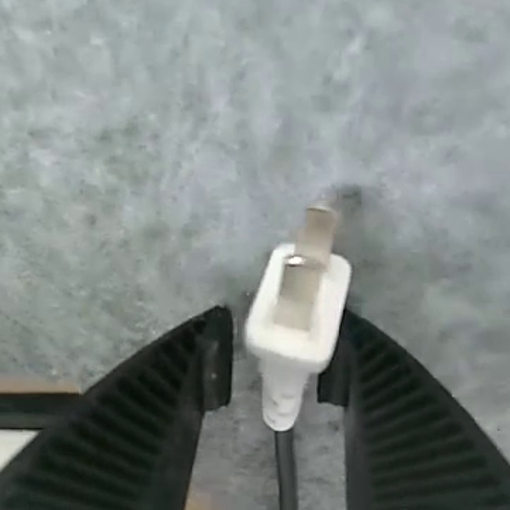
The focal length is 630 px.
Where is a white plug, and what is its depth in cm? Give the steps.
Position in the image: (301, 298)
Edges: (251, 307), (338, 328)
Apparent size = √((338 - 251)² + (328 - 307)²) = 89 px
Physical size ≈ 1.5 cm
Distance = focal length · physical size / apparent size = 630 · 1.5 / 89 = 10.6 cm
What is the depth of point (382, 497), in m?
0.08
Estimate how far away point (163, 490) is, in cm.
8.8
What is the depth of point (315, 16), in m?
0.10
